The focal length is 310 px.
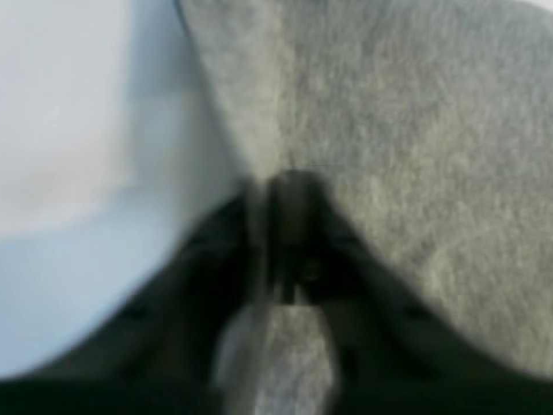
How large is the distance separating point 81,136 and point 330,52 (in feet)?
0.359

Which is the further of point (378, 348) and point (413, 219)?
point (413, 219)

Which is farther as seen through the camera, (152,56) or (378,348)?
(152,56)

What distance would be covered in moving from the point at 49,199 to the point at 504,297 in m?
0.194

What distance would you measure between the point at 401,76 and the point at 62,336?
0.566ft

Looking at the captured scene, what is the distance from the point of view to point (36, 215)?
122 millimetres

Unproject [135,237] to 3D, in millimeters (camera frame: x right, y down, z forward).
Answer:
(-54, 11, 120)

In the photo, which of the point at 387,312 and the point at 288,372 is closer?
the point at 387,312

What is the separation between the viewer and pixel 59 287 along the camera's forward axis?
11.8cm

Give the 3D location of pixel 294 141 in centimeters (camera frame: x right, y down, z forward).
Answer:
(0.7, -2.6, 12.5)

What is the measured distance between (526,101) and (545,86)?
0.047 ft

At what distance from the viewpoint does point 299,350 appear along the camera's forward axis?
0.112 metres

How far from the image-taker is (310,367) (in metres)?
0.111

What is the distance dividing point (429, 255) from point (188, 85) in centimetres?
12.2

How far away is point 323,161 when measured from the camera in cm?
13.0

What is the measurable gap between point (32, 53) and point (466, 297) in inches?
8.25

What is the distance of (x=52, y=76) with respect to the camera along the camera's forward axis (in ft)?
0.424

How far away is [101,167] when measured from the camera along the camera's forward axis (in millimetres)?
124

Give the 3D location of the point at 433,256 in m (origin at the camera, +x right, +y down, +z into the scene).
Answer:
(0.067, 0.021, 0.132)

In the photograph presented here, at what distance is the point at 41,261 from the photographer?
0.119 meters

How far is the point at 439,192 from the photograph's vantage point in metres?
0.135
